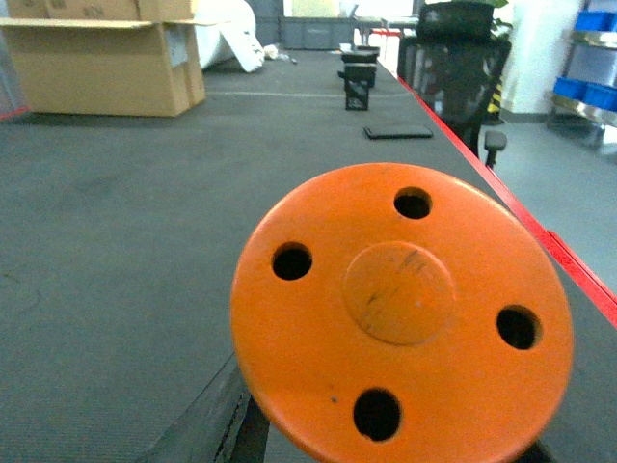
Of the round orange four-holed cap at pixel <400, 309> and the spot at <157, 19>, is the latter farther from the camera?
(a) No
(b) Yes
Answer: b
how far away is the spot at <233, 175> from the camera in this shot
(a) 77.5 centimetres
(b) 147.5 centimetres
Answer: a
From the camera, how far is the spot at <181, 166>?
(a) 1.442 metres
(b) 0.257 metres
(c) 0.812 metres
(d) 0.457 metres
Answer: c
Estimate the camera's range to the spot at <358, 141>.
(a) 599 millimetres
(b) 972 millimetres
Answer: b
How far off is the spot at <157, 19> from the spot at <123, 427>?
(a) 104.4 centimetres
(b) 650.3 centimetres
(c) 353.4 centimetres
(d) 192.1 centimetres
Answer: a
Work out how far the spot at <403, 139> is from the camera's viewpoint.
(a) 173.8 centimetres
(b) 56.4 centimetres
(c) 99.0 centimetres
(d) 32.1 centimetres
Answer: c
